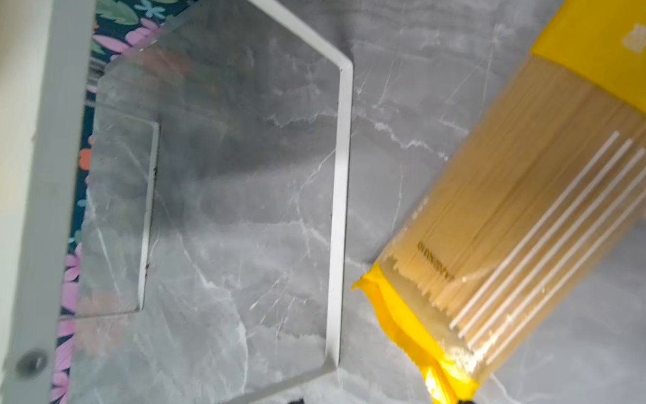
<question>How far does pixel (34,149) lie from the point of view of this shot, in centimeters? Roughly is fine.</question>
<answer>approx. 13cm</answer>
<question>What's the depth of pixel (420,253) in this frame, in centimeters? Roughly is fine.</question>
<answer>approx. 18cm</answer>
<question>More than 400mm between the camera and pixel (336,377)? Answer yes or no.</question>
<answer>no</answer>
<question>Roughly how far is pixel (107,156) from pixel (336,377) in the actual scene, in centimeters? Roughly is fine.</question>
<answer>approx. 47cm</answer>
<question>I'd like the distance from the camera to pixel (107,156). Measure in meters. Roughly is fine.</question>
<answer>approx. 0.55m</answer>
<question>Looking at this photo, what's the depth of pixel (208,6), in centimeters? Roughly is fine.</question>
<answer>approx. 42cm</answer>
